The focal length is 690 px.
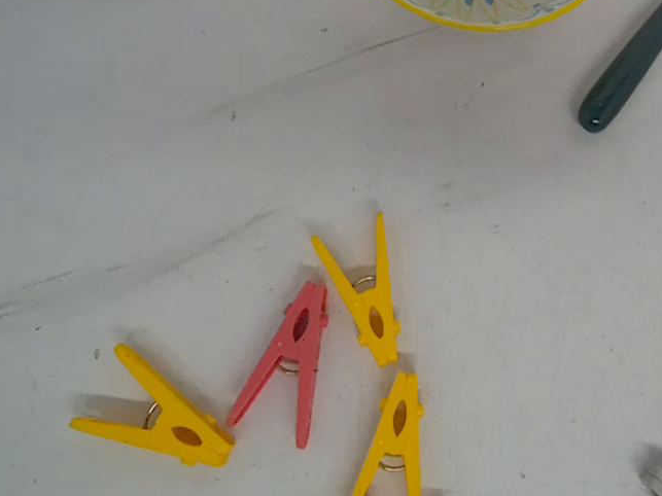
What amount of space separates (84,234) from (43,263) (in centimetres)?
1.7

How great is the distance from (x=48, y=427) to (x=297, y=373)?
8.9cm

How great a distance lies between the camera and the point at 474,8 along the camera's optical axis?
0.29 metres

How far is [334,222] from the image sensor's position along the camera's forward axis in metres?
0.29

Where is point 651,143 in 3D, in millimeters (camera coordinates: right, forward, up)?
(143, 286, 43)

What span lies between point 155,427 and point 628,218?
19.9 cm

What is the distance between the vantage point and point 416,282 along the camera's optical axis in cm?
28.6

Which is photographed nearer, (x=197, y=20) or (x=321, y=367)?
(x=321, y=367)

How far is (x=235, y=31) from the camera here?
0.30 metres

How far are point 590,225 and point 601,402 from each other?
0.07 m

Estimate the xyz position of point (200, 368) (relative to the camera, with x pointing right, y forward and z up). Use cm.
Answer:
(-4.5, 28.7, -4.1)

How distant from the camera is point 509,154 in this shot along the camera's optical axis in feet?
0.95

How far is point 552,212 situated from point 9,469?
0.22 meters

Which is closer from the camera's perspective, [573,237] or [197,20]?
[573,237]

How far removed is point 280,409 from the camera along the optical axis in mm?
283

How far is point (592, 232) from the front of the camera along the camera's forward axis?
283 mm

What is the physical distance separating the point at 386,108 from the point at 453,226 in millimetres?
56

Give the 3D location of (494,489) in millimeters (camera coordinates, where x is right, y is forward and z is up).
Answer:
(65, 273, -86)

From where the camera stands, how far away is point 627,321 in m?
0.28

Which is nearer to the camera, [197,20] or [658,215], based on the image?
[658,215]

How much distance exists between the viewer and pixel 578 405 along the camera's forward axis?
0.899 feet
